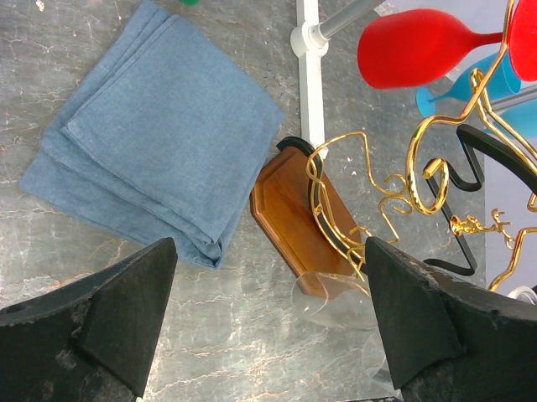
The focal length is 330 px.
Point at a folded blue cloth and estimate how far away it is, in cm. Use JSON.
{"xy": [159, 133], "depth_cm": 34.4}
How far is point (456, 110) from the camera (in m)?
0.80
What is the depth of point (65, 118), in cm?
29.5
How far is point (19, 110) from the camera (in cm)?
29.0
